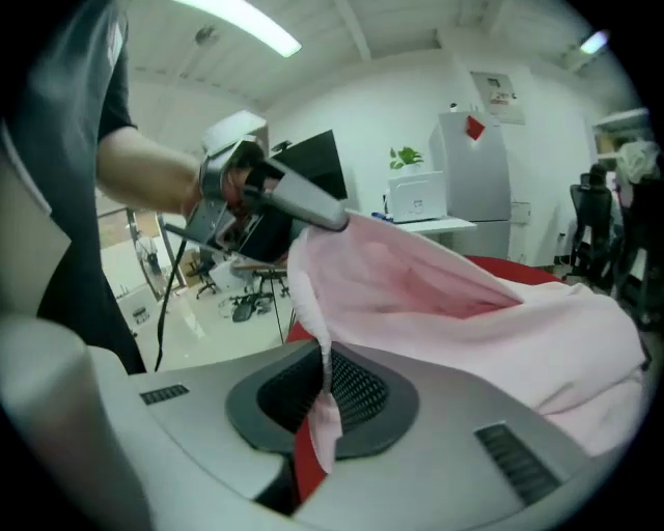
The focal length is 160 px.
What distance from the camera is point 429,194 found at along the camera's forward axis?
69.9cm

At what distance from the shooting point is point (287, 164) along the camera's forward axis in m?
1.524

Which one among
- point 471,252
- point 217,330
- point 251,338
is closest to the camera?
point 471,252

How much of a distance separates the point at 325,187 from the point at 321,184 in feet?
0.188

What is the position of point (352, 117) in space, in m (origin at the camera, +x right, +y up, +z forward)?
(0.256, 1.671, 1.405)

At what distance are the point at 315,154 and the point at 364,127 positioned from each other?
687 mm

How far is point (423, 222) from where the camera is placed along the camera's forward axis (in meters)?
0.756

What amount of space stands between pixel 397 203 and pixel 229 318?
2.445 m

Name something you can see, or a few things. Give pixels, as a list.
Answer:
- garment (467, 301)

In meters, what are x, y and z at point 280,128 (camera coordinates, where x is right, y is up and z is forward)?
(-0.702, 1.928, 1.769)

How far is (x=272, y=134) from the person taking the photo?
6.074 ft

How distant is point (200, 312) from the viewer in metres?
2.272

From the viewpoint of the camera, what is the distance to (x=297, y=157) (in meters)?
1.453

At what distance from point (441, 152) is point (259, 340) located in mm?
2443

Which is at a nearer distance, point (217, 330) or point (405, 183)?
point (405, 183)

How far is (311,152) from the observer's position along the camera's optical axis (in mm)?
1380

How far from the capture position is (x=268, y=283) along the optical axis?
8.627 feet

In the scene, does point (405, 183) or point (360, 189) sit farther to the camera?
point (360, 189)
